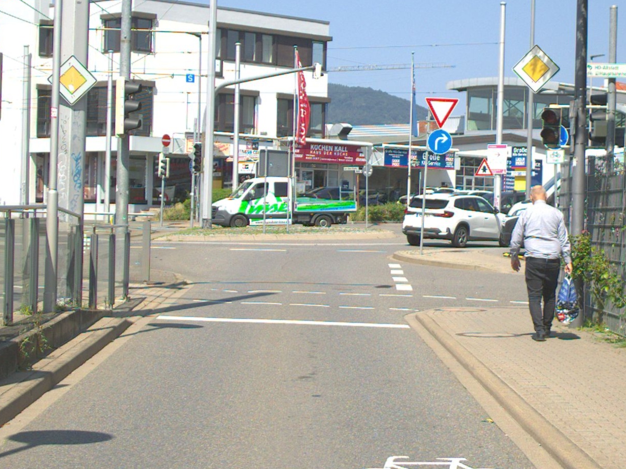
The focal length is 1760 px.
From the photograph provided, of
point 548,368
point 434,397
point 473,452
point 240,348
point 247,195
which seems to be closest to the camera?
point 473,452

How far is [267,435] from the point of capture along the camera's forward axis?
11.4m

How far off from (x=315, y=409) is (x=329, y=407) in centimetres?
28

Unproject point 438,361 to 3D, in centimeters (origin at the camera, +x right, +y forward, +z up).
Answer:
(121, 1694, -121)

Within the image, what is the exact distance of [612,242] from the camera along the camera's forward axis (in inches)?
835

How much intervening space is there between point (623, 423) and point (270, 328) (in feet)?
29.6

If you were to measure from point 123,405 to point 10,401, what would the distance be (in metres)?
1.13

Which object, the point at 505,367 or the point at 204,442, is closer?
the point at 204,442

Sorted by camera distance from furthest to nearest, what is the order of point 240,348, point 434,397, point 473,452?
point 240,348
point 434,397
point 473,452

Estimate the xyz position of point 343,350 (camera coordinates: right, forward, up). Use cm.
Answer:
(30, 1774, -117)

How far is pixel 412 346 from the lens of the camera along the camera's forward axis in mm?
18691

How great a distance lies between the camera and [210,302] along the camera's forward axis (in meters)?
24.5

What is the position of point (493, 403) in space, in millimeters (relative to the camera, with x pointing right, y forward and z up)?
(1385, 13491, -1285)

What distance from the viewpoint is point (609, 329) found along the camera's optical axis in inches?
790

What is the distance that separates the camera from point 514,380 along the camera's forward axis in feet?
48.0

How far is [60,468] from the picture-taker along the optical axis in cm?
996

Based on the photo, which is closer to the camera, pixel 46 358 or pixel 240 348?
pixel 46 358

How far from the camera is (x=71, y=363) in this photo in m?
14.8

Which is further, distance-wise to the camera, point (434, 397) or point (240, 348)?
point (240, 348)

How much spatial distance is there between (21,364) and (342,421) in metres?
2.87

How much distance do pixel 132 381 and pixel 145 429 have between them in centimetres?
267

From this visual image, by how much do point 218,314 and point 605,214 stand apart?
506 cm

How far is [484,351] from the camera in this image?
17.5m
